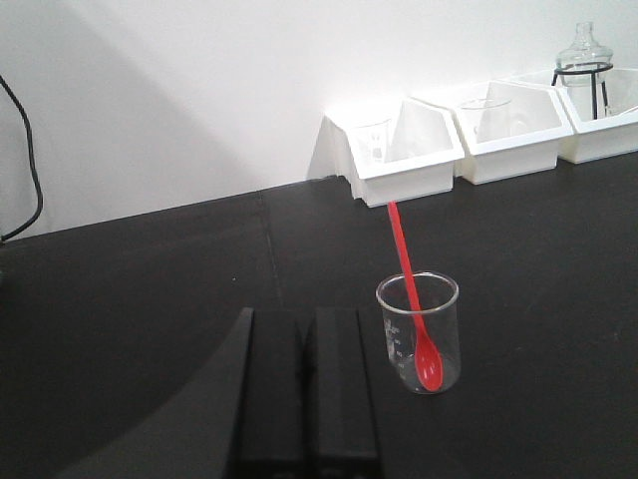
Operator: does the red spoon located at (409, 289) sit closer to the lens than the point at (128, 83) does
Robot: yes
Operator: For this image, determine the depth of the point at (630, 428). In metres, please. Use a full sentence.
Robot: The range from the camera to the point at (630, 428) is 0.301 meters.
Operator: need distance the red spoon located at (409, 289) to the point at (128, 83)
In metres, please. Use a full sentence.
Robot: Between the red spoon located at (409, 289) and the point at (128, 83), the distance is 0.627 meters.
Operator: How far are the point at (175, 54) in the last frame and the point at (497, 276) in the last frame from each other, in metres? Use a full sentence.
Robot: Going straight from the point at (175, 54) in the last frame to the point at (497, 276) in the last frame covers 0.602 meters.
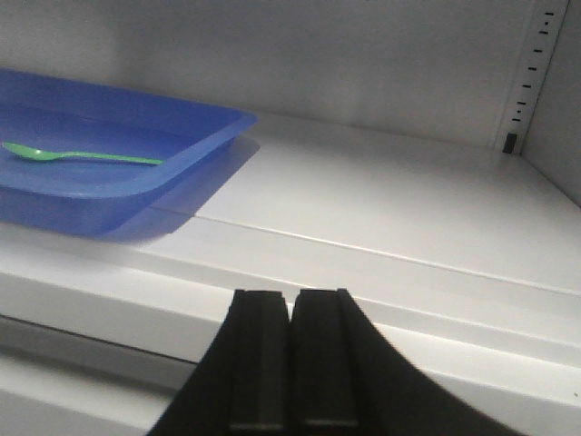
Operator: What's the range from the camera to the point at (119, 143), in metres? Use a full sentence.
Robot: From the viewpoint of this photo, the point at (119, 143) is 0.361 meters away.
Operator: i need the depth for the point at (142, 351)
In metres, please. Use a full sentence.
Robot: The camera sees the point at (142, 351) at a depth of 0.194 meters.
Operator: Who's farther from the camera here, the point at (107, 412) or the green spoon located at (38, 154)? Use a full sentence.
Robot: Looking at the point at (107, 412) and the green spoon located at (38, 154), the one further back is the green spoon located at (38, 154).
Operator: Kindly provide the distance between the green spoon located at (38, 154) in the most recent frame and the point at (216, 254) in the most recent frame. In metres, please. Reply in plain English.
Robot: Straight-line distance, the green spoon located at (38, 154) in the most recent frame to the point at (216, 254) in the most recent frame: 0.161 meters.
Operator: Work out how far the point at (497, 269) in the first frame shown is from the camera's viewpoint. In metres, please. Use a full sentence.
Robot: The camera sees the point at (497, 269) in the first frame shown at a depth of 0.499 meters.
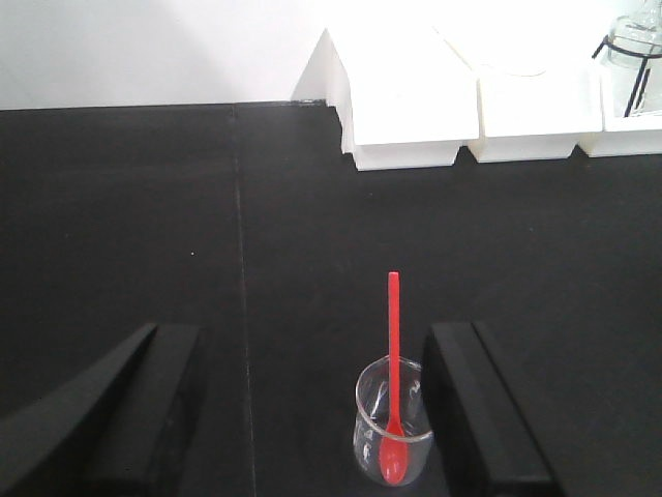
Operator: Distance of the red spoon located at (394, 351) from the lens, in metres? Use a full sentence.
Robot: The camera is separated from the red spoon located at (394, 351) by 0.347 meters.
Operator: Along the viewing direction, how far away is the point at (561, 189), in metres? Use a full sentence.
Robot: The z-distance from the camera to the point at (561, 189) is 0.632 meters.
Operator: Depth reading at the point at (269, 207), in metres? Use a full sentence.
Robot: From the viewpoint of this photo, the point at (269, 207) is 0.587 meters away.
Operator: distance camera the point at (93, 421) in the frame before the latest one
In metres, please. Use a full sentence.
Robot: The distance between the lens and the point at (93, 421) in the frame before the latest one is 0.208 meters.
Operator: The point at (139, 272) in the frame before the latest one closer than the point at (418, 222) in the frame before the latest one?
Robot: yes
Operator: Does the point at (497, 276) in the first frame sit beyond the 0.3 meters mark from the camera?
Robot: yes
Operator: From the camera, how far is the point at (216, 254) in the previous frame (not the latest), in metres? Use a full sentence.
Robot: The camera sees the point at (216, 254) in the previous frame (not the latest) at a depth of 0.219 meters.
